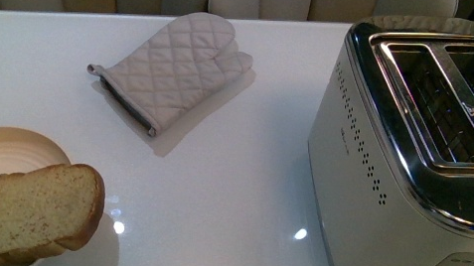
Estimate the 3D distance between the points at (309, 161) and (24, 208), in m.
0.34
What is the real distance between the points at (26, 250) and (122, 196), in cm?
13.3
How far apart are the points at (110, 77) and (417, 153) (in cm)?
41.1
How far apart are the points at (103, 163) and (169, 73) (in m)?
0.17
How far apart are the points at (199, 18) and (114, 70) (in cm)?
20.2
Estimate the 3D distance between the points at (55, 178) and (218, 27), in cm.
39.7
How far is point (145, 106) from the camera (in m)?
0.53
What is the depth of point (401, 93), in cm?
32.5
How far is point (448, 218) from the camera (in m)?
0.26
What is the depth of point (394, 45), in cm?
38.3
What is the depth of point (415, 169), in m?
0.28
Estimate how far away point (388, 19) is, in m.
0.41
